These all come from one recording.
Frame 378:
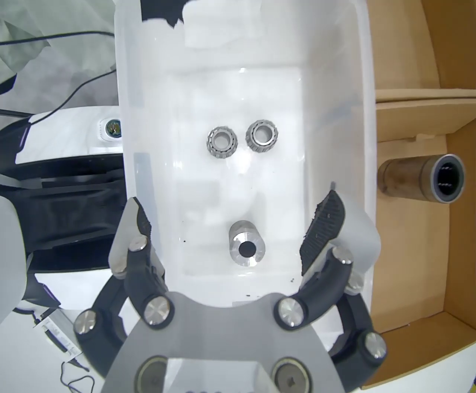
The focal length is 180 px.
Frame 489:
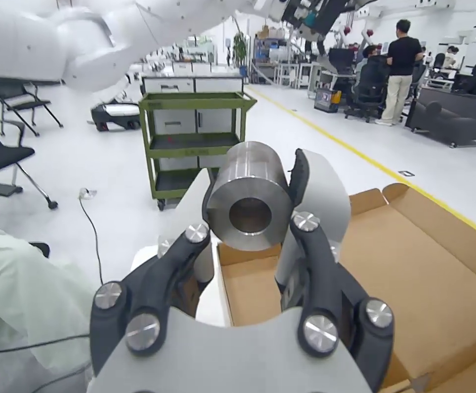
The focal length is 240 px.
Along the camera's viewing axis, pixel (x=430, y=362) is 31.1 cm out.
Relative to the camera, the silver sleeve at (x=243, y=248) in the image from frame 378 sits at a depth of 18.4 cm.
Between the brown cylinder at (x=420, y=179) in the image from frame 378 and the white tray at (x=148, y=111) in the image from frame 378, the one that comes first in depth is the brown cylinder.
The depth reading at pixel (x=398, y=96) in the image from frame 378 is 15.4 cm.
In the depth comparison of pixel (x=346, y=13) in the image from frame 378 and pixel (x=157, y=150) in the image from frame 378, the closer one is pixel (x=346, y=13) in the image from frame 378.
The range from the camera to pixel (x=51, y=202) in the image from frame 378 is 45.6 cm.
